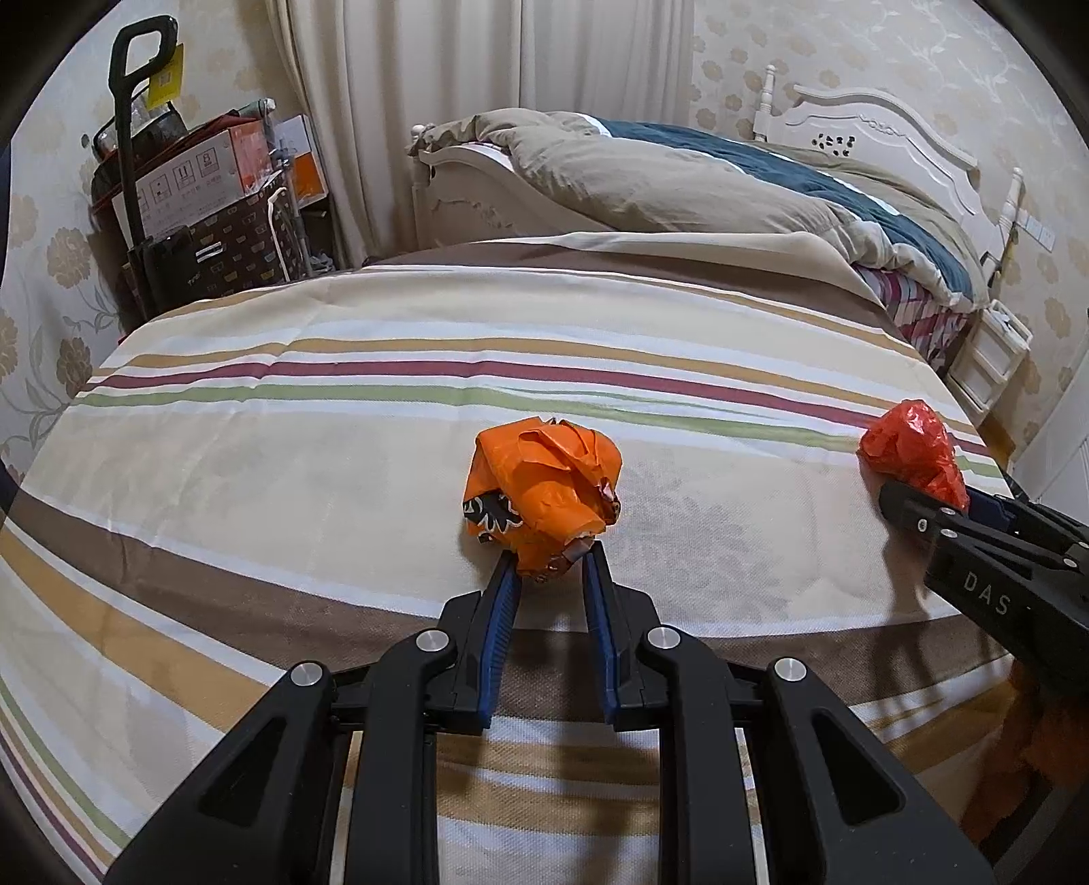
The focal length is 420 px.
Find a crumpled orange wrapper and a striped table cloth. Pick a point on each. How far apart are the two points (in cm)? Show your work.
Crumpled orange wrapper: at (542, 494), depth ≈ 9.5 cm
Striped table cloth: at (341, 409), depth ≈ 17.7 cm
Difference in the image plane ≈ 9.9 cm
Depth difference = 17.7 − 9.5 = 8.2 cm
Straight-line distance = √(difference in the image plane² + depth difference²) = √(9.9² + 8.2²) = 12.9 cm
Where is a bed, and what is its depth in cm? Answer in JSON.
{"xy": [749, 184], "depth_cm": 36.3}
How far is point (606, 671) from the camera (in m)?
0.071
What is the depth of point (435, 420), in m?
0.174
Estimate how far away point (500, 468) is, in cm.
9.9
